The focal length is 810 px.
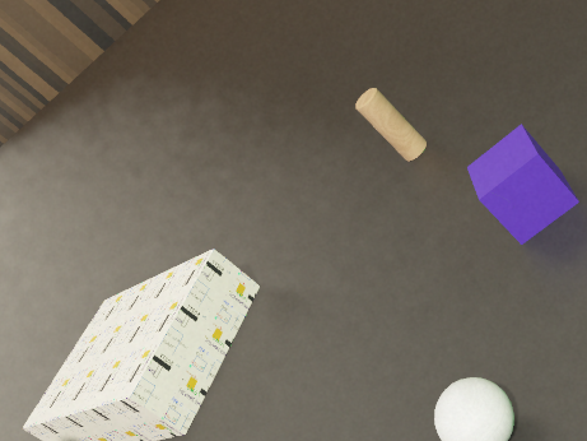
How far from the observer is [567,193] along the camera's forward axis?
47.7 centimetres

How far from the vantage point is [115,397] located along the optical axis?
677 millimetres

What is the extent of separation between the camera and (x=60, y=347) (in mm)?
1144

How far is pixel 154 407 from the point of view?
0.664 m

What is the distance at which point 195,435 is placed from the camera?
66.1 centimetres

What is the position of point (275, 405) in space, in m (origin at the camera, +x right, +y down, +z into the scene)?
(-0.013, 0.136, 0.595)

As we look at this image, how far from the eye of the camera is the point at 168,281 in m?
0.779

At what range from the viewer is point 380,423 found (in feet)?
1.590

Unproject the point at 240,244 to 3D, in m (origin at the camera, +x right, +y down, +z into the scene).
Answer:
(-0.057, 0.026, 0.887)

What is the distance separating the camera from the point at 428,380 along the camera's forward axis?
477 millimetres

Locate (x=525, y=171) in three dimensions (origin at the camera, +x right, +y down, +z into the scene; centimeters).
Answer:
(13.8, -3.0, 47.1)

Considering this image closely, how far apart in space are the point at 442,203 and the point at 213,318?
23.7 cm

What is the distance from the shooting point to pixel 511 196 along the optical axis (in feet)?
1.573
